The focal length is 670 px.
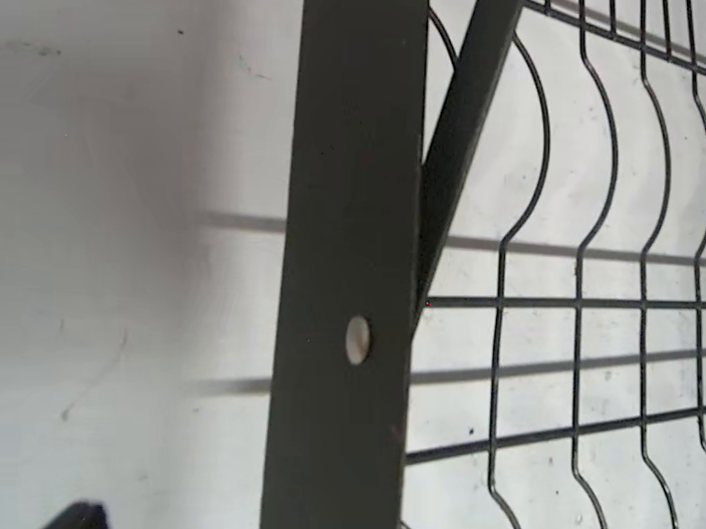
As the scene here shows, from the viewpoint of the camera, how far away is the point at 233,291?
0.599ft

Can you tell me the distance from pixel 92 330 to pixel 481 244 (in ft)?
0.39

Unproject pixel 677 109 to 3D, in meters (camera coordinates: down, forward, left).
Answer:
(-0.065, 0.284, -0.147)

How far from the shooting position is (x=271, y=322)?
0.616ft

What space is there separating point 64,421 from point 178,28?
0.291 feet

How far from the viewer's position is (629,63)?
0.26 m

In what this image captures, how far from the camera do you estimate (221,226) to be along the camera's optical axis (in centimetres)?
18.0

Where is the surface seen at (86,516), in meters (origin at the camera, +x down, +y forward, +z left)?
(0.030, 0.102, 0.034)

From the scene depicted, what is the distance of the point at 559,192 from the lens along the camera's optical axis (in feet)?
0.79

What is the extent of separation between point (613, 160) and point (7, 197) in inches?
7.99

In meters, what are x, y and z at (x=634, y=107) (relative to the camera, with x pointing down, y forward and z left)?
(-0.061, 0.264, -0.118)

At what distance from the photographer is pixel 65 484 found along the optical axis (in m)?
0.16

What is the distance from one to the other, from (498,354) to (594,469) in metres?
0.06

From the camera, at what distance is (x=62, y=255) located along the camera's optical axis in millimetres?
162

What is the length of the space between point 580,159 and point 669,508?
13.8 cm

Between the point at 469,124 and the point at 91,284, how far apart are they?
9.6 centimetres

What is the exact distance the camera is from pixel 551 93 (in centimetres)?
23.5

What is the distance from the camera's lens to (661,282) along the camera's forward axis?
27.5cm
